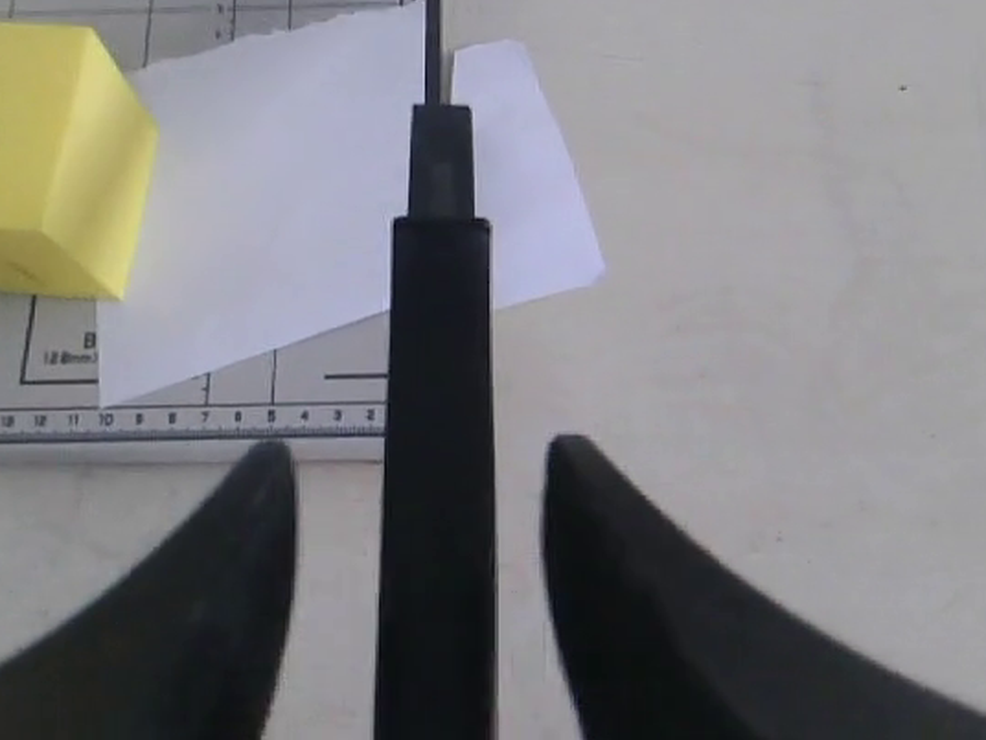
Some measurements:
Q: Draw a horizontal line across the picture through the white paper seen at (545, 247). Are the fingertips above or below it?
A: below
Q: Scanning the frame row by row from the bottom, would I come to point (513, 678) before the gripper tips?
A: yes
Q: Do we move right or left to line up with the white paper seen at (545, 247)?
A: right
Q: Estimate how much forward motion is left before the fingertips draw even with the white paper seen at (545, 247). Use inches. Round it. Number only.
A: 8
